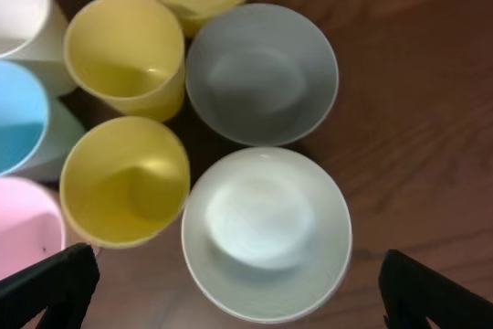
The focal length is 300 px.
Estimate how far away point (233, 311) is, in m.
0.197
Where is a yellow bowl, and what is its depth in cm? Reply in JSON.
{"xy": [193, 19], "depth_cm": 24.1}
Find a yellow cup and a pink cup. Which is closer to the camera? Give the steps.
Yellow cup: at (125, 172), depth ~ 24.1 cm
Pink cup: at (4, 224), depth ~ 21.0 cm
Comparison: 21.0 < 24.1
Closer to the camera: pink cup
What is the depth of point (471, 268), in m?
0.251
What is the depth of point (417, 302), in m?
0.074
